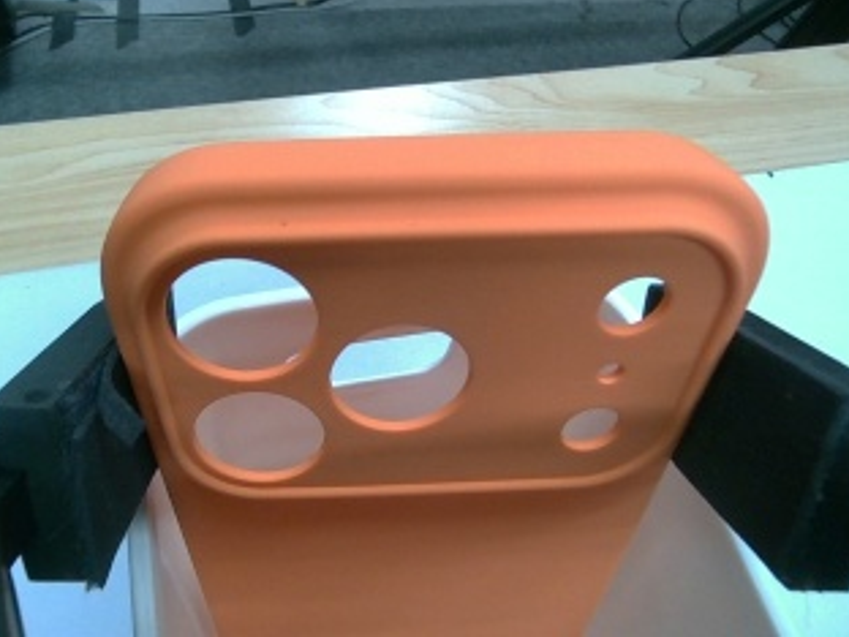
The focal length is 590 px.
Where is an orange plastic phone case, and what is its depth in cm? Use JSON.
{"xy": [444, 524], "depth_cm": 9.0}
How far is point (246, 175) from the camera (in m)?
0.062
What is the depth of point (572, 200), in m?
0.063
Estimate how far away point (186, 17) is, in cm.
140.9
